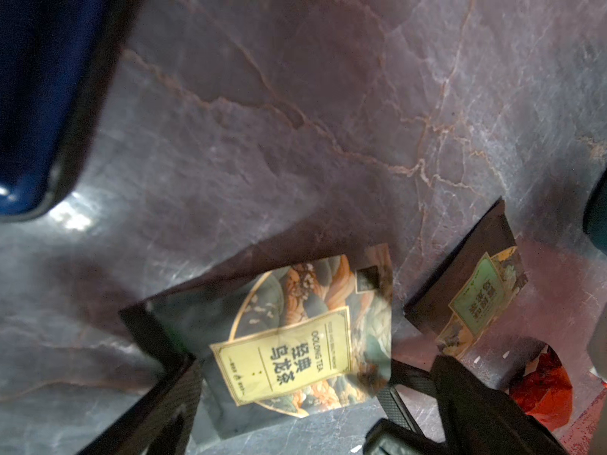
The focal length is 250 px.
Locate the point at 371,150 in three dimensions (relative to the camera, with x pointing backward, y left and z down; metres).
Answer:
(-0.093, -0.025, -0.027)

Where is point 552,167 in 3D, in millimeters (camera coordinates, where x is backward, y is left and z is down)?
(-141, -147, -33)

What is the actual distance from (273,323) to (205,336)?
0.023 meters

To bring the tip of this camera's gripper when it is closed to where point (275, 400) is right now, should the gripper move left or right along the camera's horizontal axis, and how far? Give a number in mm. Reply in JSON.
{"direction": "left", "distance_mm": 17}

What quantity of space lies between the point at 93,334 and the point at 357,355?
0.301 ft

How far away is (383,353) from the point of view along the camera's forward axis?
110mm

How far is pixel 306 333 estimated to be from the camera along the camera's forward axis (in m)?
0.095

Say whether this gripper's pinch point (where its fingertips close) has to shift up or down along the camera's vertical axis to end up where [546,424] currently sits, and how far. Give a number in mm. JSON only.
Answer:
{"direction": "down", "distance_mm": 120}

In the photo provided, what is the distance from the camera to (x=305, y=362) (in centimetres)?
10.2

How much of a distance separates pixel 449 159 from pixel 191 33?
0.103 m

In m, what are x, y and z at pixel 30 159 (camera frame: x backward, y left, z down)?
(-0.053, 0.054, -0.013)

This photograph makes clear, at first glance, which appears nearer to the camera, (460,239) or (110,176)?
(110,176)

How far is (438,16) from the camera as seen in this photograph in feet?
0.272

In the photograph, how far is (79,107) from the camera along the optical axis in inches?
2.26

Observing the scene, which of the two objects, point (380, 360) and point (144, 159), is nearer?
point (144, 159)

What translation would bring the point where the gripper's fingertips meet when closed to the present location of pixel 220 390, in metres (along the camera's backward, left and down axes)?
(-0.005, 0.037, 0.009)

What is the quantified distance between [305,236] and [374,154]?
3.8 centimetres

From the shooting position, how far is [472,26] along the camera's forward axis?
89mm

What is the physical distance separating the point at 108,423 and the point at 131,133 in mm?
94

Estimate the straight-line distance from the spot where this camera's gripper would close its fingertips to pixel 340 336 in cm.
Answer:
1.4

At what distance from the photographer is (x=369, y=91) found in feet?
0.275

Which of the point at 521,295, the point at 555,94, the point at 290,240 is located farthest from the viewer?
the point at 521,295

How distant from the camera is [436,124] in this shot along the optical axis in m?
0.099

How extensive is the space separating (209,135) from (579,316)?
1.339 feet

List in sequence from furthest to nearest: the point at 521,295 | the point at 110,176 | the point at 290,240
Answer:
the point at 521,295
the point at 290,240
the point at 110,176

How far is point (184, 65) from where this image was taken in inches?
2.53

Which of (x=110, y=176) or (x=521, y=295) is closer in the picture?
(x=110, y=176)
